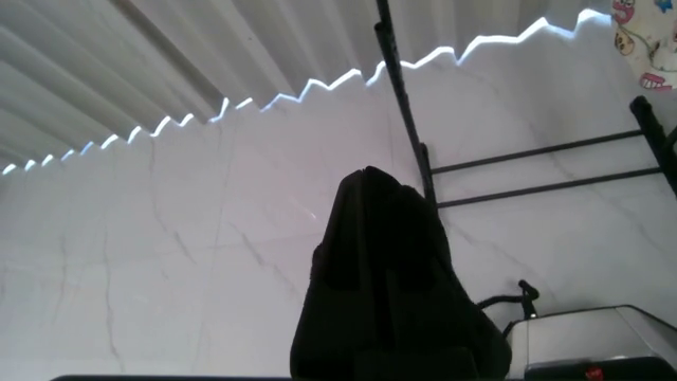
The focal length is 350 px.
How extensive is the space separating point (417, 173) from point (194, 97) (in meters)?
1.112

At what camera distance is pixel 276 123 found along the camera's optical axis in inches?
64.41

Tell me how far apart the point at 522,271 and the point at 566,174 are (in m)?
0.364

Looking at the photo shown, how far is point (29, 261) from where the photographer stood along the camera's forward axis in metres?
1.821

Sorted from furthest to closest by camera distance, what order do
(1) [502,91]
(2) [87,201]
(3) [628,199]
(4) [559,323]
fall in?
1. (2) [87,201]
2. (1) [502,91]
3. (3) [628,199]
4. (4) [559,323]

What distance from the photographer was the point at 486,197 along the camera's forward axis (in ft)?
3.871

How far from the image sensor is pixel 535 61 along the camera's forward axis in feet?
4.378

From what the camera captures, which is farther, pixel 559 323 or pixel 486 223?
pixel 486 223

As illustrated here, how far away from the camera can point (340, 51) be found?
144.8 cm

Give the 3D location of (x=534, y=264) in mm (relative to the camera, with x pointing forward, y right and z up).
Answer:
(1049, 611, -220)

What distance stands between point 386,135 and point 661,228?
909 millimetres

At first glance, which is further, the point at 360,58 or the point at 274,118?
the point at 274,118

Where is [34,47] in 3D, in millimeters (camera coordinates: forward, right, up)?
(1388, -1213, 587)

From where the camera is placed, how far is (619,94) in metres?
1.177

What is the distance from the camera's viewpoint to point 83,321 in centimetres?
153.4

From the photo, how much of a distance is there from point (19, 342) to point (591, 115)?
257.3 cm

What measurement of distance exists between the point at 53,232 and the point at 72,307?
0.514 metres

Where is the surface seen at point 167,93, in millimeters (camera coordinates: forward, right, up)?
(1643, -798, 471)

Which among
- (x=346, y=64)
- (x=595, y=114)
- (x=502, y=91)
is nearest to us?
(x=595, y=114)

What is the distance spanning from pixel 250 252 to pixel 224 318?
10.30 inches

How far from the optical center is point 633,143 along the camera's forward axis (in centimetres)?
109.8

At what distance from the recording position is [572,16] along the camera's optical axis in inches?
50.05

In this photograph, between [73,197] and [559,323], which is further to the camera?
[73,197]
